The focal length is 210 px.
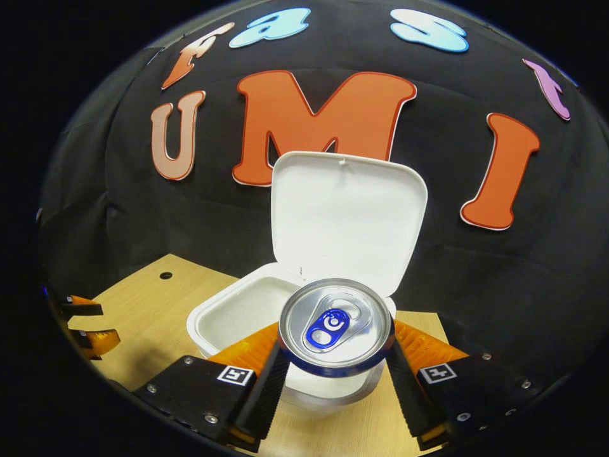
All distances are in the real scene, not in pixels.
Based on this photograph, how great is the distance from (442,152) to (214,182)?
503 millimetres

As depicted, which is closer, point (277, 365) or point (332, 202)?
point (277, 365)

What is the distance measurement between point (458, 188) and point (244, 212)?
1.555ft

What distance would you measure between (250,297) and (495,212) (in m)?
0.497

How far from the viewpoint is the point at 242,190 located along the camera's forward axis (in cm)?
44.7

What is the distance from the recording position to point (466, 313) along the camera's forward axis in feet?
1.363

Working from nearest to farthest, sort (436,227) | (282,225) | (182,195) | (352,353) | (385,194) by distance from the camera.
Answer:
(352,353) < (385,194) < (282,225) < (436,227) < (182,195)

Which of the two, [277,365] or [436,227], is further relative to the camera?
[436,227]

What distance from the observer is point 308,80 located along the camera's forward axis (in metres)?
0.283

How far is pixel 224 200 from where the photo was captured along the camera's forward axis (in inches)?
18.90

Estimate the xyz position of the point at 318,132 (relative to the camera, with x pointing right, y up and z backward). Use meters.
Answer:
(0.019, 0.193, -0.326)

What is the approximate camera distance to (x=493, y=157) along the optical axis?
23.6 cm

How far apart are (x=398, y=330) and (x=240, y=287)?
0.195m

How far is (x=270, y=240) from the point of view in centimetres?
49.7

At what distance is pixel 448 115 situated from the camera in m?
0.239

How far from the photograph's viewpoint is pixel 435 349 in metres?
0.075

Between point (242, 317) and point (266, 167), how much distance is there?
1.028 ft

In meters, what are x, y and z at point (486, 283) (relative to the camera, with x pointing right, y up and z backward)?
(0.485, -0.169, -0.362)

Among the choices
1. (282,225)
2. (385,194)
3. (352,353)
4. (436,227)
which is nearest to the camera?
(352,353)

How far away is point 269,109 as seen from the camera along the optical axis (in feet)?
1.072

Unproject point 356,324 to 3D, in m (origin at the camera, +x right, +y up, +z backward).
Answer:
(0.027, -0.059, -0.096)

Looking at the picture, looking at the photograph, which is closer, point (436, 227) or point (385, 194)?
point (385, 194)

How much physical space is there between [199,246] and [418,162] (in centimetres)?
67.2
